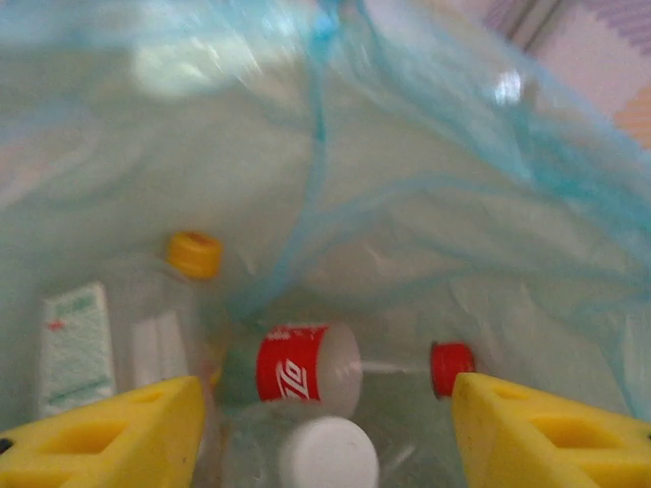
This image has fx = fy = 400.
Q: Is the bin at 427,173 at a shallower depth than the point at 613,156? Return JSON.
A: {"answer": false}
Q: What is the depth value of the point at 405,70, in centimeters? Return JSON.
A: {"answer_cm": 15.3}
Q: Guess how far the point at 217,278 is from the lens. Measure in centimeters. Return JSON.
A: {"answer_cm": 25.5}
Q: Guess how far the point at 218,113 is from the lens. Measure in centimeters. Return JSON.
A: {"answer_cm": 17.7}
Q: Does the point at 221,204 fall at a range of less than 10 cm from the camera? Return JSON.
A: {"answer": false}
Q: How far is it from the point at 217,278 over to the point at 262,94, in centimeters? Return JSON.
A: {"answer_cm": 12.6}
